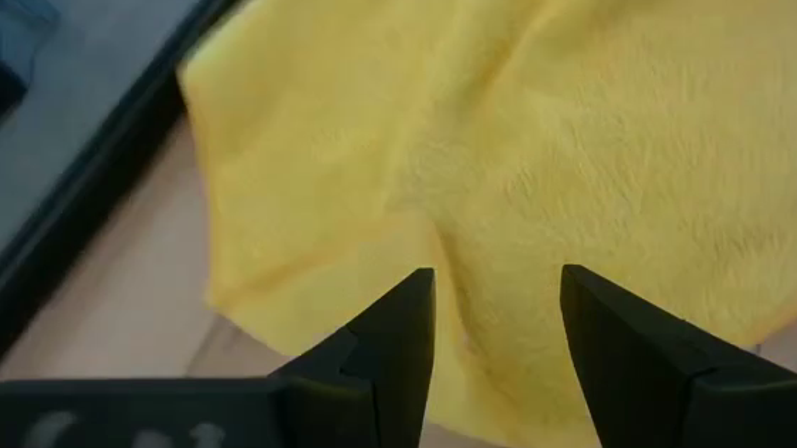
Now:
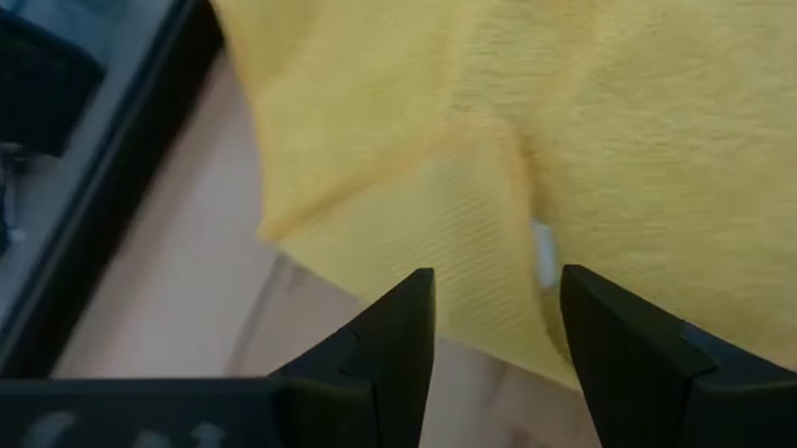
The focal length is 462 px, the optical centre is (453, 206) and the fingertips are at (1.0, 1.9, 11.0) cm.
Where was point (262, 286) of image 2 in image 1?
[198, 346]
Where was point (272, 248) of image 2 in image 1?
[210, 314]
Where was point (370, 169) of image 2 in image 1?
[314, 250]
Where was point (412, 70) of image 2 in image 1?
[356, 167]
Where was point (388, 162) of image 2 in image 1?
[331, 246]
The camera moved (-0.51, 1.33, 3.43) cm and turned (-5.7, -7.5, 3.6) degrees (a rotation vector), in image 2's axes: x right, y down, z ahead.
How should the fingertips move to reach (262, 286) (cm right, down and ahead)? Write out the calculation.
In image 1: (198, 346)
Lens distortion: small, but there's too little parallax to triangulate reliably
Depth: about 16.5 cm
Right of the camera = (x - centre x) * depth / focal length = (262 - 453) * 16.5 / 462 = -6.8 cm
Down from the camera = (y - centre y) * depth / focal length = (286 - 206) * 16.5 / 462 = 2.9 cm
Offset = (right, down, depth) - fingertips = (-6.8, 2.9, 16.5) - (1.0, 1.9, 11.0) = (-7.8, 1.0, 5.5) cm
If I closed now, would that point be between the fingertips? no
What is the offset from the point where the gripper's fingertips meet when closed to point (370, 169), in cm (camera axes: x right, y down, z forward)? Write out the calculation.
In image 1: (314, 250)
Lens distortion: small
Corrected for the turn = (314, 250) rotated by (5.7, 7.5, -3.6) degrees = (380, 210)
Parallax in y = 210 - 169 = 41 px
Pixels from centre = 210 - 206 = 4 px
Depth = (focal length * move down - pixels from centre * move ahead) / parallax = (462 * 1.33 - 4 * 3.43) / 41 = (614.46 - 13.72) / 41 = 600.74 / 41 = 14.7 cm
Right of the camera = (x - centre x) * depth / focal length = (370 - 453) * 14.7 / 462 = -2.6 cm
Down from the camera = (y - centre y) * depth / focal length = (169 - 206) * 14.7 / 462 = -1.2 cm
Offset = (right, down, depth) - fingertips = (-2.6, -1.2, 14.7) - (1.0, 1.9, 11.0) = (-3.6, -3.1, 3.7) cm
If I closed now, would that point be between the fingertips? no
